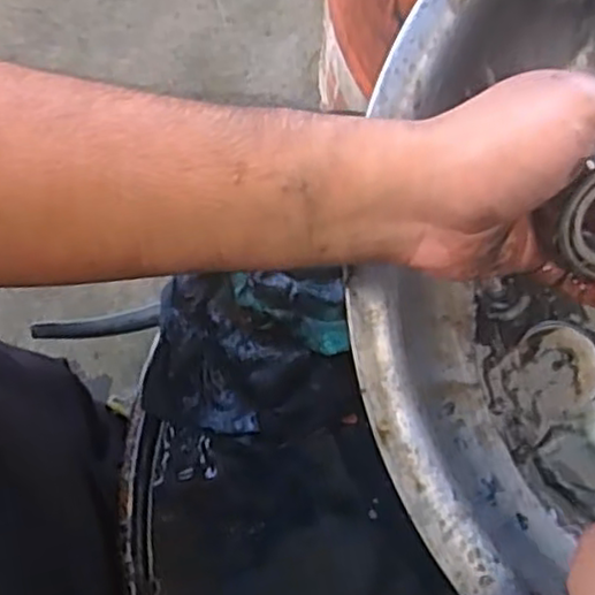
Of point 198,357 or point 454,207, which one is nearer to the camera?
point 454,207

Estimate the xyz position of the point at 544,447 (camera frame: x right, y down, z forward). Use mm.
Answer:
(157, 95, 501)

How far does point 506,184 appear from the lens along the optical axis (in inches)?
11.55

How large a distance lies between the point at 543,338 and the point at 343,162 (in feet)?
0.87

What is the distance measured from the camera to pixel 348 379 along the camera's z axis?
1.646ft

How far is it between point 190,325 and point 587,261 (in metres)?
0.24

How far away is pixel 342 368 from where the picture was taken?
1.649 ft

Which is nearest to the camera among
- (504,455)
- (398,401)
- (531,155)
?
(531,155)

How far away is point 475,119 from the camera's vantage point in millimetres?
302

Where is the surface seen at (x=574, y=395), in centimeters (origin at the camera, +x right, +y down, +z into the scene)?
(17.8, 6.3, 50.8)

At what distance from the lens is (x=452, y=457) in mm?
463

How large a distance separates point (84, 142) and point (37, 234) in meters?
0.04

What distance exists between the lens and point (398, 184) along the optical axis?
301 mm

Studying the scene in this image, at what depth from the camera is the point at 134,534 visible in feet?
1.53

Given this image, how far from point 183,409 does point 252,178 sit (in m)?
0.23

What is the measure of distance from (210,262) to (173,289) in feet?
0.55

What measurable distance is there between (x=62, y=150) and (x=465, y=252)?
0.536ft

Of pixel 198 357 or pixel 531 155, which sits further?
pixel 198 357

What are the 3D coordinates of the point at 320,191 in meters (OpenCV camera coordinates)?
(0.009, -0.040, 0.303)

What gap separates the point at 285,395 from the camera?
0.50 m

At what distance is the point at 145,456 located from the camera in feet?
1.59

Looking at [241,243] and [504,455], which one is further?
[504,455]

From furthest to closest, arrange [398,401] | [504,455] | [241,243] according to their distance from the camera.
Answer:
[504,455] > [398,401] > [241,243]
